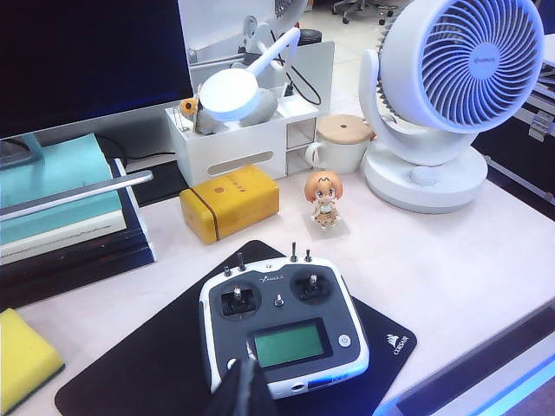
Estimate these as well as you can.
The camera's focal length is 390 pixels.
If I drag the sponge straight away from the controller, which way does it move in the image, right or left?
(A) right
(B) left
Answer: B
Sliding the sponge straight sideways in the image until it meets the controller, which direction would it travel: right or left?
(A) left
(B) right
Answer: B
